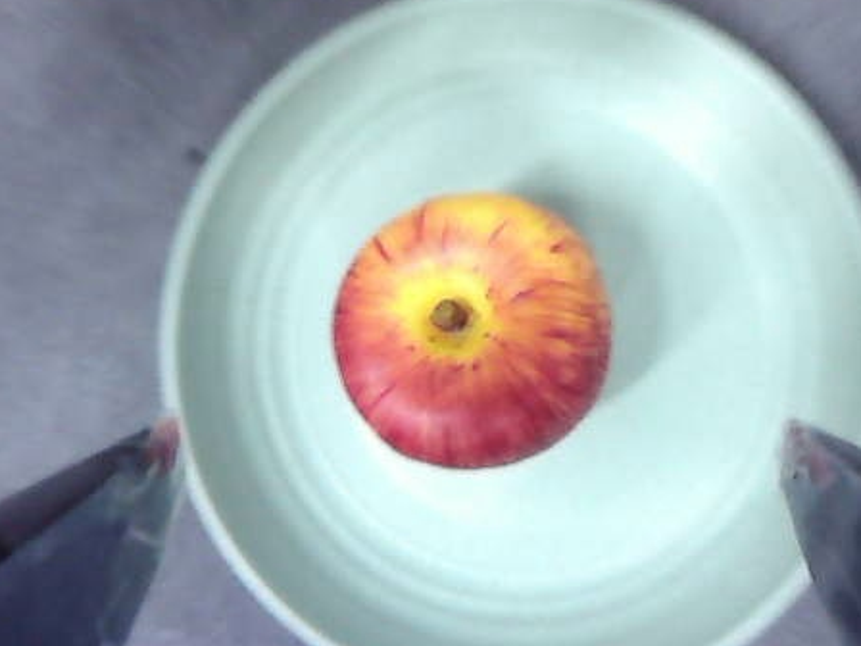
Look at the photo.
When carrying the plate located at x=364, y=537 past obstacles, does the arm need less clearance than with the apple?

no

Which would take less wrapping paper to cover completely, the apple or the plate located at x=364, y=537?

the apple

